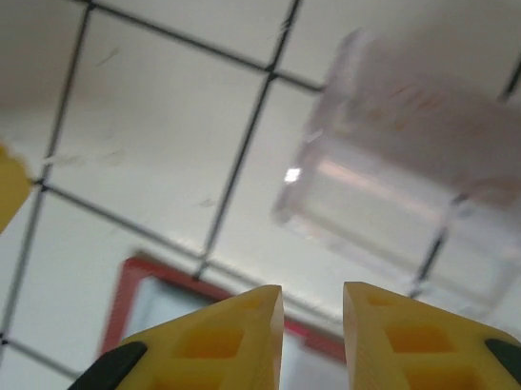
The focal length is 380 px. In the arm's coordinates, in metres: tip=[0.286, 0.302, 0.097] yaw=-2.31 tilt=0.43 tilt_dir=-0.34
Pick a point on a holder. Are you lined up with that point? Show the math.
Holder: at (152, 287)
Spot straight below the gripper: (342, 227)
Error right in the image ~ -0.099 m
Error up in the image ~ -0.033 m
Image right, in the arm's axes = (cos(yaw), sin(yaw)) = (cos(-2.31), sin(-2.31)) = (-0.674, -0.739)
Image up, in the arm's axes = (-sin(yaw), cos(yaw)) = (0.739, -0.674)
Move = error right * image right + error up * image up = -0.099 * (-0.674, -0.739) + (-0.033) * (0.739, -0.674) = (0.042, 0.095) m
New position = tip + move = (0.286, 0.302) + (0.042, 0.095) = (0.328, 0.397) m
Distance to move = sqrt(0.042**2 + 0.095**2) = 0.104 m
Lined up (within 0.02 m)? 0.104 >= 0.02, so no
